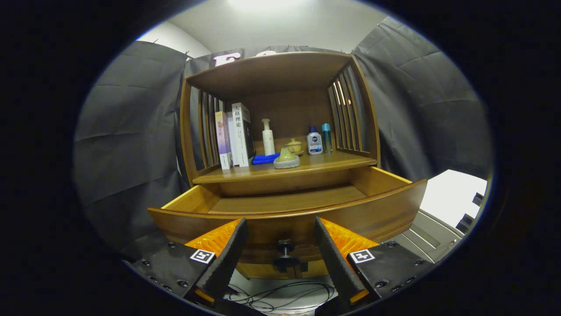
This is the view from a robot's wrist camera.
Query: From the camera, how far is the spot at <353, 256> in mm? A rough figure will do.
Result: Its depth is about 63 mm.
Query: How far back from the lens is the drawer seen at <289, 206> in mm? A rough figure will do.
Result: Somewhere near 388 mm.
Query: Measure the spot at <210, 130> to the drawer seen at <289, 206>, straight line. (in mm) A rough figure will do.
Result: I get 435 mm.
Query: Of the spot at <210, 130> and the spot at <306, 131>, is the latter farther from the camera?
Result: Yes
Query: Work out how much farther the spot at <258, 102> lies from the camera than the spot at <224, 125> does. (in mm) A rough figure will do.
Result: 169 mm more distance.
Query: Does the gap between the lens and the spot at <273, 75> exceed 800 mm?
Result: No
Query: Please estimate how far the spot at <306, 131> lies from the spot at <353, 256>. (in mm) A rough figure will do.
Result: Straight line: 654 mm.
Query: In three-dimensional space, how far apart are the spot at <273, 75> and the spot at <273, 253> in mm? A rough figure will do.
Result: That's roughly 584 mm.
